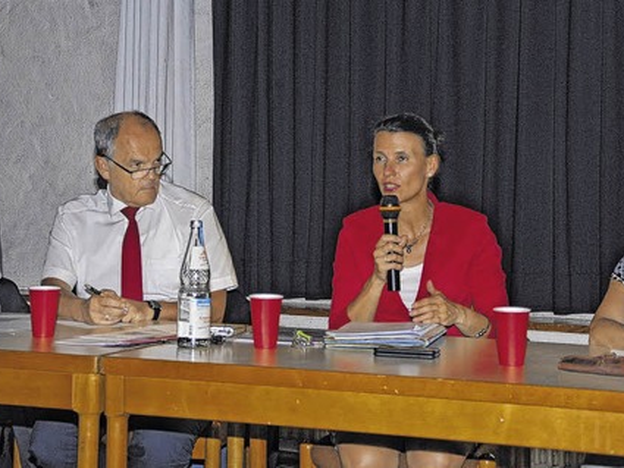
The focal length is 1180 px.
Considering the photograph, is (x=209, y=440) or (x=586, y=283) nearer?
(x=209, y=440)

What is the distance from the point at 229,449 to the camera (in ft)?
11.0

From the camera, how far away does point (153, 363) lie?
100 inches

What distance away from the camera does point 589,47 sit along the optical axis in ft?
13.6

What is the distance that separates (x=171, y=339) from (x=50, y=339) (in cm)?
29

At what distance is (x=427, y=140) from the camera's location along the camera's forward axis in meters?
3.41

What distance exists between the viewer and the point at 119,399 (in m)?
2.57

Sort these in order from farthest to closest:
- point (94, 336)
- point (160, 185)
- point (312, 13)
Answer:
1. point (312, 13)
2. point (160, 185)
3. point (94, 336)

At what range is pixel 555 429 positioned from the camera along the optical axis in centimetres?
222

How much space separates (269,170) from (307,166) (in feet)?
0.57

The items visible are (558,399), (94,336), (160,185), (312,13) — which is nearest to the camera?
(558,399)

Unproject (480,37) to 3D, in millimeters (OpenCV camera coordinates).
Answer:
(612, -714, 4300)

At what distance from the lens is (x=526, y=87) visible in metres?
4.24

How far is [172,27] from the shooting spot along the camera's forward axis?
4.82 metres

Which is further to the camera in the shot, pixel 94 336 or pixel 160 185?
pixel 160 185

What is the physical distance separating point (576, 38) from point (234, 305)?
1.57 meters

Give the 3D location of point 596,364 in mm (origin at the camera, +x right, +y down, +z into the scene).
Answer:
(586, 269, 2438)

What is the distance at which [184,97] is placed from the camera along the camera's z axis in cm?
479

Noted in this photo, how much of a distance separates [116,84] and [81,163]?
1.47ft

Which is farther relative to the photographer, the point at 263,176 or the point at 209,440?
the point at 263,176

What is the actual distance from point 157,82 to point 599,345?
2.47 meters

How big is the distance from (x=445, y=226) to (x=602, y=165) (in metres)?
1.02

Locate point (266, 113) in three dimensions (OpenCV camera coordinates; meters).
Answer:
(-0.18, -0.47, 4.67)
